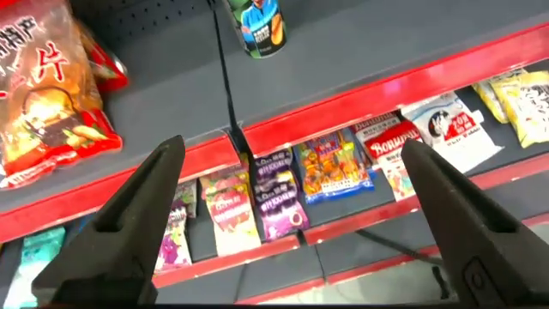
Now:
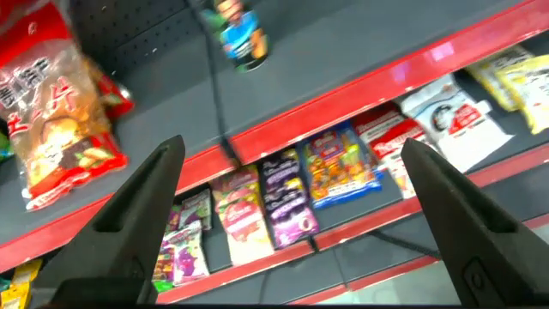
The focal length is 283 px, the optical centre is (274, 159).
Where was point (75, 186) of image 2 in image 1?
[59, 166]
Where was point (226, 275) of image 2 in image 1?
[209, 264]
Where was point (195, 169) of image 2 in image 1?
[198, 160]
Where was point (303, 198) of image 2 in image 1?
[294, 192]
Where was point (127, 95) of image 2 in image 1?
[121, 69]
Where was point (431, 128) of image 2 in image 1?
[428, 133]
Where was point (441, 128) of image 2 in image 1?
[437, 133]
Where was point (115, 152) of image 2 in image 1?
[108, 132]
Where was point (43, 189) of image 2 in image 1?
[21, 166]
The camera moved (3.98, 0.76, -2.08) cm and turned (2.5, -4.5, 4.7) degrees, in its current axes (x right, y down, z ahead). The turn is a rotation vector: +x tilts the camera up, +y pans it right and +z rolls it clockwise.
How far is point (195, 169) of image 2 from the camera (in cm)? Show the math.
In image 1: (198, 160)
Lens distortion: small
Corrected for the turn = (198, 160) rotated by (-2.5, 4.5, -4.7) degrees = (222, 177)
Parallax in x = 222 - 195 = 27 px
Pixels from centre = 222 - 274 = -52 px
Depth = (focal length * move right - pixels from centre * move ahead) / parallax = (283 * 3.98 - (-52) * (-2.08)) / 27 = (1126.34 - 108.16) / 27 = 1018.18 / 27 = 37.7 cm
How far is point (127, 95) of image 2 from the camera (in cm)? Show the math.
In image 1: (121, 69)
Lens distortion: small
Corrected for the turn = (121, 69) rotated by (-2.5, 4.5, -4.7) degrees = (144, 97)
Parallax in x = 144 - 127 = 17 px
Pixels from centre = 144 - 274 = -130 px
Depth = (focal length * move right - pixels from centre * move ahead) / parallax = (283 * 3.98 - (-130) * (-2.08)) / 17 = (1126.34 - 270.4) / 17 = 855.94 / 17 = 50.3 cm
